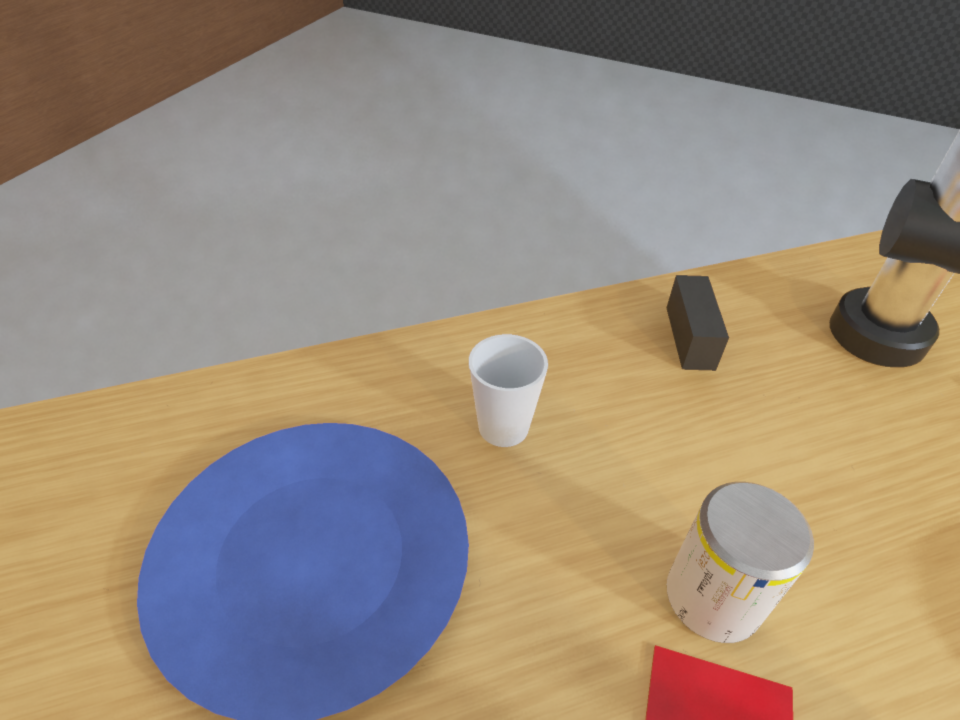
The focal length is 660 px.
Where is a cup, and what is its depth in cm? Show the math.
Position in the image: (506, 370)
Opposite edges: (508, 335), (508, 446)
Size in pixels = 446 - 335 = 111 px
Real size ≈ 10.3 cm
Depth = focal length · real size / size in pixels = 660 · 10.3 / 111 = 61.2 cm
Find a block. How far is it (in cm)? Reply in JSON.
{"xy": [696, 323], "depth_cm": 67.2}
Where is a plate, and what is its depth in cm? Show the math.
Position in the image: (302, 573)
Opposite edges: (140, 571), (466, 571)
Size in pixels = 466 - 140 = 326 px
Real size ≈ 25.2 cm
Depth = focal length · real size / size in pixels = 660 · 25.2 / 326 = 51.0 cm
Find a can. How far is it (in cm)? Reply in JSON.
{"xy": [738, 561], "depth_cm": 42.1}
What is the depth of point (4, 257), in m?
1.960
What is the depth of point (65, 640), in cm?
48.5
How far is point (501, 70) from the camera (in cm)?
299.4
